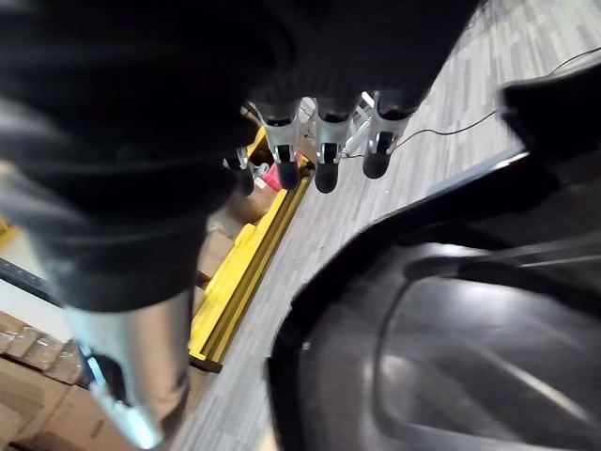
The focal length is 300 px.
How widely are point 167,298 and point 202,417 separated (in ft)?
3.99

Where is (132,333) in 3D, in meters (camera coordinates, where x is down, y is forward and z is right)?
(0.026, 0.085, -0.044)

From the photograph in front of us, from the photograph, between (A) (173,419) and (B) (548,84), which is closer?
(A) (173,419)

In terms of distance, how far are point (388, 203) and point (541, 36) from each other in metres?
0.81

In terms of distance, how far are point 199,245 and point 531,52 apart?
1.44m

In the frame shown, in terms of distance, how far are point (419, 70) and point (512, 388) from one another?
0.21 m

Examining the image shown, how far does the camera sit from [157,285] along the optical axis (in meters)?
0.08

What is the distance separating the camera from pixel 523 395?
18.8 centimetres

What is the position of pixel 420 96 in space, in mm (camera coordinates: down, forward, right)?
(-50, 101, 46)

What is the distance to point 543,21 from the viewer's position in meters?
1.07

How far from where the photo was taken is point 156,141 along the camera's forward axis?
58 mm

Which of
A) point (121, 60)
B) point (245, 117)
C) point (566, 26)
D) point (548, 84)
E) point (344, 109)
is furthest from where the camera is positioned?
point (566, 26)

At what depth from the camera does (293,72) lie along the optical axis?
2.99 inches

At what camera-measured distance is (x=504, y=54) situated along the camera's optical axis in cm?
113.8

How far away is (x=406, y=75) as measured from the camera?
85 millimetres

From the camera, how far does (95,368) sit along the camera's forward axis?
93 millimetres

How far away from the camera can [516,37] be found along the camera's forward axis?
3.776ft

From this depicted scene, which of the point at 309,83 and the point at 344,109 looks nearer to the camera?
the point at 309,83

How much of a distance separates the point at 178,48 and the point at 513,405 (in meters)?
0.26

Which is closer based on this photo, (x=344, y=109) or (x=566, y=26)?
(x=344, y=109)

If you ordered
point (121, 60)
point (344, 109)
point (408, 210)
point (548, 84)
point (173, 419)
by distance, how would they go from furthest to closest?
point (408, 210) > point (548, 84) > point (173, 419) > point (344, 109) > point (121, 60)

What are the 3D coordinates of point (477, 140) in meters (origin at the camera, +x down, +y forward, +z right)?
(-0.326, 0.947, 0.613)

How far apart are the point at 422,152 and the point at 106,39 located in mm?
1269
